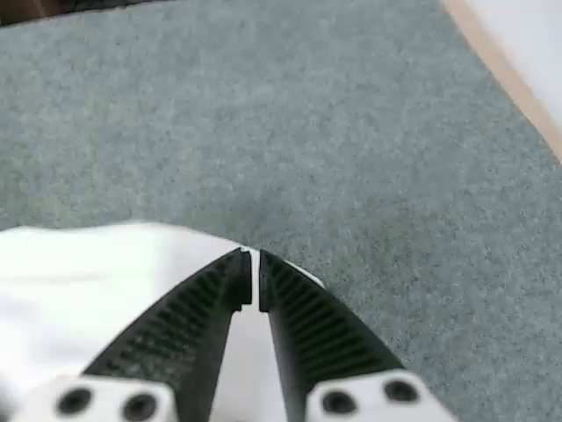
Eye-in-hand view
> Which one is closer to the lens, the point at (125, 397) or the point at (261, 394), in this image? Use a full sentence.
Between the point at (125, 397) and the point at (261, 394), the one more in the foreground is the point at (125, 397).
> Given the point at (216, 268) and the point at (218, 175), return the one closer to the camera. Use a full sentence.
Between the point at (218, 175) and the point at (216, 268), the nearer to the camera turns out to be the point at (216, 268).
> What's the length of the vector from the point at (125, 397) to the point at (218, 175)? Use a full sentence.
The distance of the point at (125, 397) from the point at (218, 175) is about 29 centimeters.
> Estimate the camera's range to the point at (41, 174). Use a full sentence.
From the look of it, the point at (41, 174) is 34 centimeters from the camera.
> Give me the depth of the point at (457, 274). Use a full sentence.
The estimated depth of the point at (457, 274) from the camera is 34 centimeters.
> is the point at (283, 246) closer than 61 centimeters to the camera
yes
